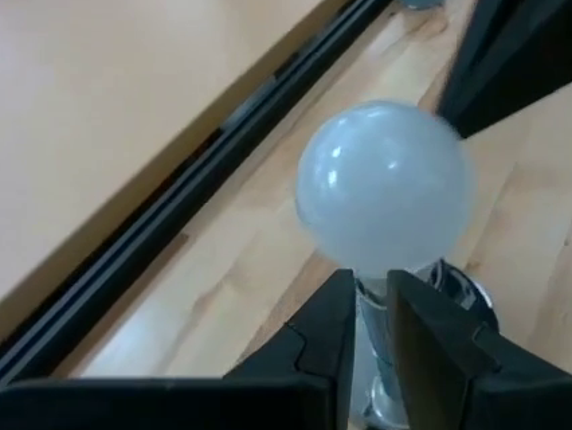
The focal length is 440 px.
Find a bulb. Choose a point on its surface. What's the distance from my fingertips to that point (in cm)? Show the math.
Where the fingertips would meet: pixel (371, 288), depth ≈ 11.0 cm
Bulb: pixel (386, 176), depth ≈ 12.3 cm
Ahead = object depth - fingertip depth = 12.3 - 11.0 = 1.3 cm
Right of the fingertips ≈ 0.5 cm
Down from the fingertips ≈ -2.9 cm
Total distance = √(ahead² + right² + down²) = √(1.3² + 0.5² + (-2.9)²) = 3.2 cm
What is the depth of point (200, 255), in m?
0.307
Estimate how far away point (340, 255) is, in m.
0.132
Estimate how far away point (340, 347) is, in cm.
6.5
